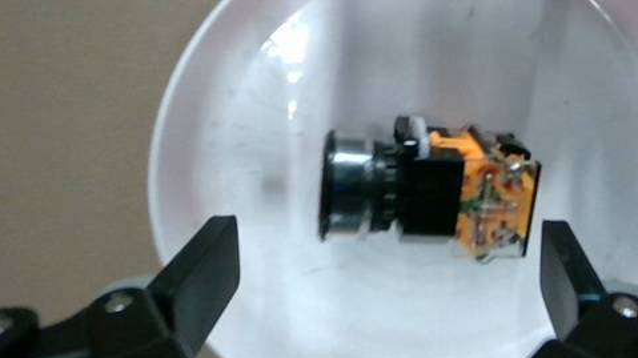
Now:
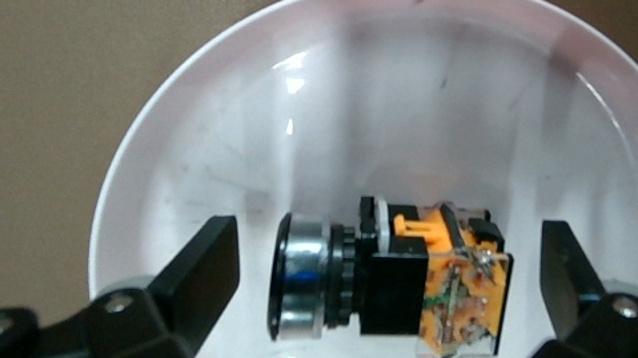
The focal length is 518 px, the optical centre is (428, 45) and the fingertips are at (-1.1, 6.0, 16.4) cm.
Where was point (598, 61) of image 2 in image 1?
out of view
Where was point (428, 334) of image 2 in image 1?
[463, 236]
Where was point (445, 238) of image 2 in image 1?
[477, 150]
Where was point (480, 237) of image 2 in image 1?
[508, 151]
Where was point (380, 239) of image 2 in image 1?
[420, 145]
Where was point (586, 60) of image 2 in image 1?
out of view
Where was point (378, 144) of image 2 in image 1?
[412, 69]
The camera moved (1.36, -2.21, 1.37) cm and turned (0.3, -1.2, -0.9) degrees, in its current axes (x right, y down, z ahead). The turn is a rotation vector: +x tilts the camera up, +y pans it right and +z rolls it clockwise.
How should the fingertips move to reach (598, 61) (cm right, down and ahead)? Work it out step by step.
In image 1: out of view, so can't triangulate
Estimated depth ≈ 15.8 cm
Right of the camera = (x − centre x) × depth / focal length = (598 − 428) × 15.8 / 518 = 5.2 cm
Down from the camera = (y − centre y) × depth / focal length = (61 − 45) × 15.8 / 518 = 0.5 cm
Offset = (right, down, depth) − fingertips = (5.2, 0.5, 15.8) − (-1.1, 6.0, 16.4) = (6.3, -5.5, -0.6) cm
Between the fingers? no
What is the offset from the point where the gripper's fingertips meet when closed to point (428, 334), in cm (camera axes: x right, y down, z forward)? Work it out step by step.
In image 1: (463, 236)
Lens distortion: small
With the camera's turn undone = (463, 236) rotated by (-0.3, 1.2, 0.9) degrees = (471, 240)
Parallax in y = 240 − 334 = -94 px
Pixels from centre = 240 − 45 = 195 px
Depth = (focal length × move down − pixels from centre × move ahead) / parallax = (518 × (-2.21) − 195 × 1.37) / (-94) = (-1144.78 − 267.15) / (-94) = -1411.93 / (-94) = 15.0 cm
Right of the camera = (x − centre x) × depth / focal length = (428 − 428) × 15.0 / 518 = 0.0 cm
Down from the camera = (y − centre y) × depth / focal length = (334 − 45) × 15.0 / 518 = 8.4 cm
Offset = (right, down, depth) − fingertips = (0.0, 8.4, 15.0) − (-1.1, 6.0, 16.4) = (1.1, 2.4, -1.4) cm
Between the fingers? no
